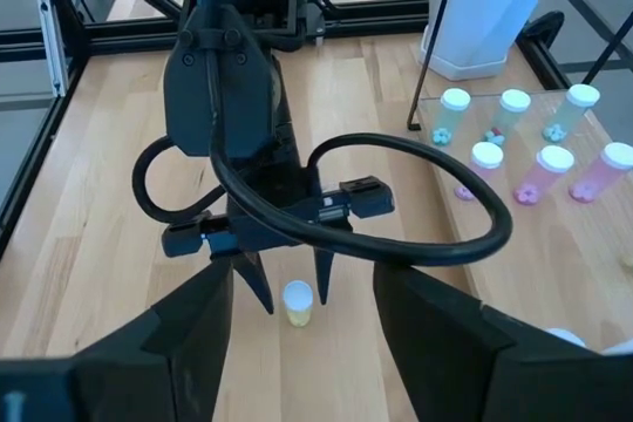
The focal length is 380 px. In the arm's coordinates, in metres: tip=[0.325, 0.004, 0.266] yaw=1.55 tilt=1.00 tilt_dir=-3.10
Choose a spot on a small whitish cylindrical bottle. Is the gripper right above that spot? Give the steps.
Small whitish cylindrical bottle: pixel (582, 99)
Spot straight below the gripper: (315, 414)
Error right in the picture ~ 0.282 m
Error up in the picture ~ 0.260 m
Picture right, in the arm's axes = (cos(yaw), sin(yaw)) = (cos(1.55), sin(1.55)) = (0.021, 1.000)
Picture up, in the arm's axes = (-sin(yaw), cos(yaw)) = (-1.000, 0.021)
Move = error right * picture right + error up * picture up = 0.282 * (0.021, 1.000) + 0.260 * (-1.000, 0.021) = (-0.254, 0.287) m
Target = tip + move = (0.325, 0.004) + (-0.254, 0.287) = (0.071, 0.291) m
Distance to move = sqrt((-0.254)**2 + 0.287**2) = 0.383 m
Lined up (within 0.02 m)? 0.383 >= 0.02, so no
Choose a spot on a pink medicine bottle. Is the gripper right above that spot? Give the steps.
Pink medicine bottle: pixel (618, 158)
Spot straight below the gripper: (315, 414)
Error right in the picture ~ 0.275 m
Error up in the picture ~ 0.179 m
Picture right, in the arm's axes = (cos(yaw), sin(yaw)) = (cos(1.55), sin(1.55)) = (0.021, 1.000)
Picture up, in the arm's axes = (-sin(yaw), cos(yaw)) = (-1.000, 0.021)
Move = error right * picture right + error up * picture up = 0.275 * (0.021, 1.000) + 0.179 * (-1.000, 0.021) = (-0.173, 0.279) m
Target = tip + move = (0.325, 0.004) + (-0.173, 0.279) = (0.152, 0.283) m
Distance to move = sqrt((-0.173)**2 + 0.279**2) = 0.328 m
Lined up (within 0.02 m)? 0.328 >= 0.02, so no
